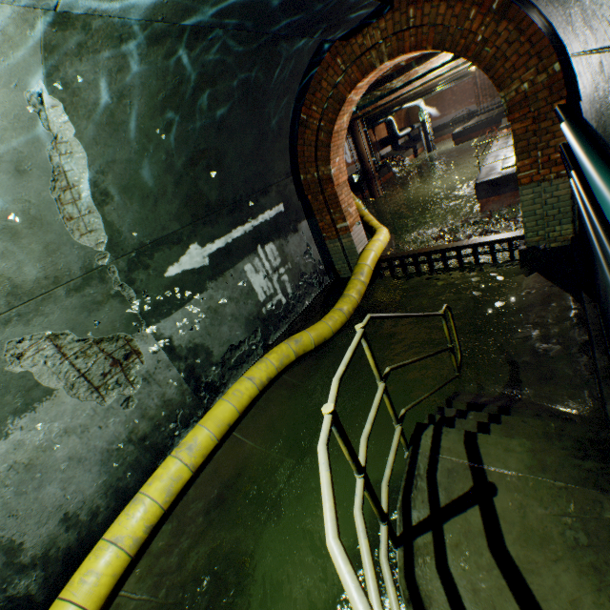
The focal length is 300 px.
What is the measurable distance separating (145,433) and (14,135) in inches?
132

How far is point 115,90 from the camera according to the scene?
2.87 metres

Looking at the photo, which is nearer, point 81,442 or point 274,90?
point 81,442

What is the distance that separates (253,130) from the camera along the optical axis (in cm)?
499

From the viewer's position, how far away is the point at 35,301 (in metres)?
3.08

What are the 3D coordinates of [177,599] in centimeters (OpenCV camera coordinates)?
(-126, 292, 302)

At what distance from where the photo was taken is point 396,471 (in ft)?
11.4

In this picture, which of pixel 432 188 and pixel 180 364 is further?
pixel 432 188

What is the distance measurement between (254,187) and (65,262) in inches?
128

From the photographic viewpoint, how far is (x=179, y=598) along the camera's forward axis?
303cm

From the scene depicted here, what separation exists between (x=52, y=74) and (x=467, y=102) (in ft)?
163

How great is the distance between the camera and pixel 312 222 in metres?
7.06

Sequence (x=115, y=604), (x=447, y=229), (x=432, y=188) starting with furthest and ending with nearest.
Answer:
(x=432, y=188) → (x=447, y=229) → (x=115, y=604)

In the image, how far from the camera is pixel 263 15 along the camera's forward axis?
3.08 m

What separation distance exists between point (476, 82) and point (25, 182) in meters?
40.0

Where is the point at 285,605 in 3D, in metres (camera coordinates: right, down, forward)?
(-0.18, 2.75, 2.79)

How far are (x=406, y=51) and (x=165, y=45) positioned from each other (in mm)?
3791

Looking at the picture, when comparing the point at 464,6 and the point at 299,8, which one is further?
the point at 464,6

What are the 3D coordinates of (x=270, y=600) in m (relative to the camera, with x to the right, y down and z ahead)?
(-0.33, 2.78, 2.87)

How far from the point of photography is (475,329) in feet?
15.7

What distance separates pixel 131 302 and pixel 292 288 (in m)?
3.18

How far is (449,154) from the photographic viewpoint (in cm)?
4150

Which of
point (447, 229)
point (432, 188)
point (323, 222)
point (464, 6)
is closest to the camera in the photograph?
point (464, 6)
